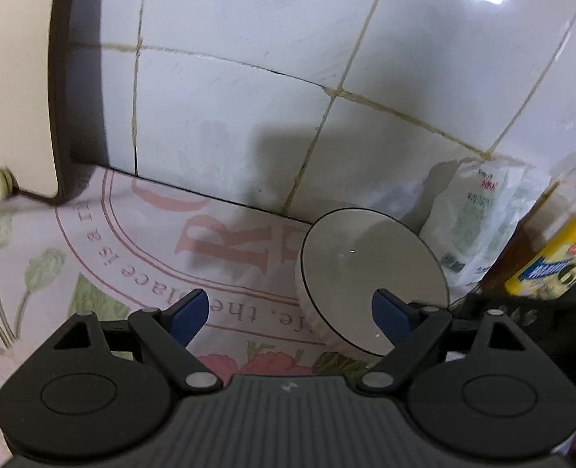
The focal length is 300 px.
the tiled wall near (243, 95) camera distance: 202mm
the point at (362, 271) vs the point at (438, 215) nearer camera: The point at (362, 271)
the point at (258, 98) distance from lens: 203mm
depth at the point at (84, 15): 139mm
